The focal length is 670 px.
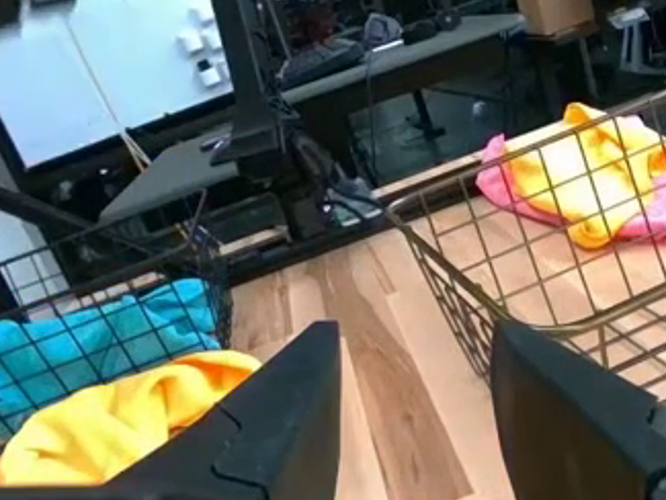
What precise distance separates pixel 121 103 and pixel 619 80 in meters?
2.482

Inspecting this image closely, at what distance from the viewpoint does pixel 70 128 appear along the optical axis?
3.584 meters

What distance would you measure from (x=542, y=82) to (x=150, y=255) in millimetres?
2340

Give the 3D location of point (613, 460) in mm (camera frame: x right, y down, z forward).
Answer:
(28, 21, 65)

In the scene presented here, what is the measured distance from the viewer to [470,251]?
0.632 m

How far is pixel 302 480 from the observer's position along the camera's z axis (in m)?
0.072

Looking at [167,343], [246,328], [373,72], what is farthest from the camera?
[373,72]

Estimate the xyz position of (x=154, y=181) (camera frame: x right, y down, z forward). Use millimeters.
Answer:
(-353, -138, 1349)

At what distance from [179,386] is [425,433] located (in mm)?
197

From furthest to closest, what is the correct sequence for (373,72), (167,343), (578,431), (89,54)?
1. (89,54)
2. (373,72)
3. (167,343)
4. (578,431)

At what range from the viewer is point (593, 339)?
1.407 ft

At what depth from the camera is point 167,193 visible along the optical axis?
118.0cm

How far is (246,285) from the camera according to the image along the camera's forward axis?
77.5 cm

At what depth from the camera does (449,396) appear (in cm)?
42.8

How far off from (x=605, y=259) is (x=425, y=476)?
0.258 m

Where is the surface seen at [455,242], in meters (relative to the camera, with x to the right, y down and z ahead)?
(0.124, -0.008, 0.667)

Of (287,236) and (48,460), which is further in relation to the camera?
(287,236)

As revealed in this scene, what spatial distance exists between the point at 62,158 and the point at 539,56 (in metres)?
2.497

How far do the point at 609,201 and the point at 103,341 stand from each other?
439mm

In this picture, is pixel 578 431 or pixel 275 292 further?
pixel 275 292

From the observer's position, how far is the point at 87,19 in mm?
3427

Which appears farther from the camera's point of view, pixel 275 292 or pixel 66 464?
pixel 275 292

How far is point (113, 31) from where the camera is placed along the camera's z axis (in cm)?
346.3
